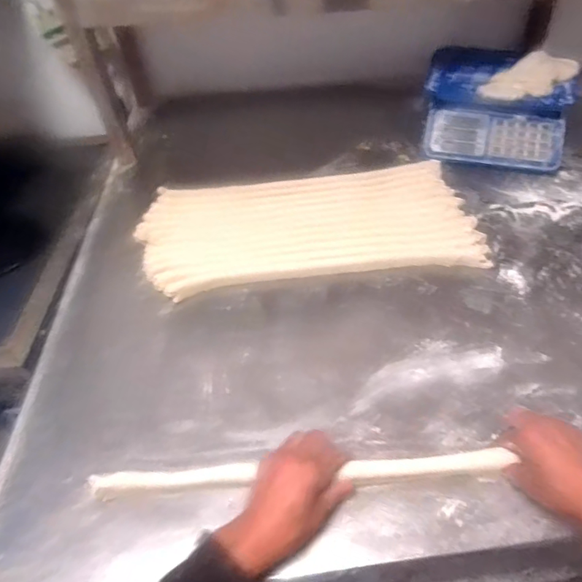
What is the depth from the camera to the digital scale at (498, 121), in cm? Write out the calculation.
Edge pixels: (425, 94), (575, 94)
Actual span across the line of sight ≈ 31.7 cm
Apparent span = 575 - 425 = 150 px
Focal length ≈ 470 px
Distance = focal length * actual span / apparent span = 470 * 31.7 / 150 = 99.3 cm
